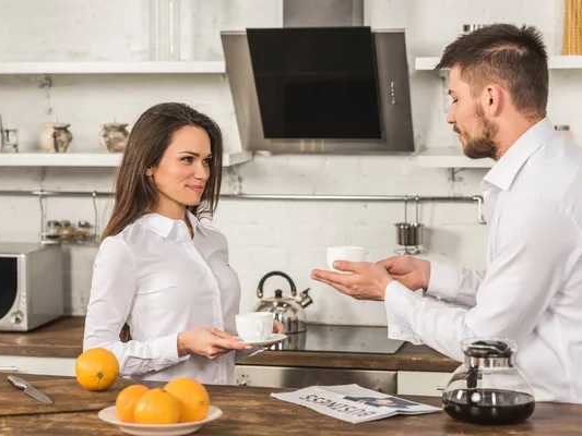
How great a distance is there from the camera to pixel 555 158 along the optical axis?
2.28m

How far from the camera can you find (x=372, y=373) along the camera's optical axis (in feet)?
12.0

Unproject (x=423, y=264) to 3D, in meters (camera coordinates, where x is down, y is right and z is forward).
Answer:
(0.13, 0.36, 2.73)

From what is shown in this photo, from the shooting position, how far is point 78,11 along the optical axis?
176 inches

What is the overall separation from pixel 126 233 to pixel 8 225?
203 cm

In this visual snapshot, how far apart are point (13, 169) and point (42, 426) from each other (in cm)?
274

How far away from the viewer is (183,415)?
6.46 feet

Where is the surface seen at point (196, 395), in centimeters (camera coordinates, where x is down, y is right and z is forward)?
(35, -19, 198)

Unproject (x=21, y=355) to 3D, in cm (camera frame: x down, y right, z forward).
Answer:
(53, -104, 388)

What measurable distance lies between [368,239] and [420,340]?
76.1 inches

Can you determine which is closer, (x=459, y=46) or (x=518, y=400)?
(x=518, y=400)

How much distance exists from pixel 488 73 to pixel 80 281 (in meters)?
2.67

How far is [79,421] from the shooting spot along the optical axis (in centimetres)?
209

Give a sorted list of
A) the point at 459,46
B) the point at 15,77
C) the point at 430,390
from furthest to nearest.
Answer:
the point at 15,77
the point at 430,390
the point at 459,46

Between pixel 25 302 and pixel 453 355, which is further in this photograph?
pixel 25 302

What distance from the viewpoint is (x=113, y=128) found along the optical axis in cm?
419

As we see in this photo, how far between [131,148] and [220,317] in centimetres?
55

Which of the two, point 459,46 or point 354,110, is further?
point 354,110

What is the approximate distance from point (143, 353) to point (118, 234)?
0.36 metres

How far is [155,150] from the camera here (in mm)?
2859

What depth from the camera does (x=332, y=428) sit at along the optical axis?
202 centimetres

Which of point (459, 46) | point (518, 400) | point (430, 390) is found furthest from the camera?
point (430, 390)

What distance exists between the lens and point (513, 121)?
7.88 feet
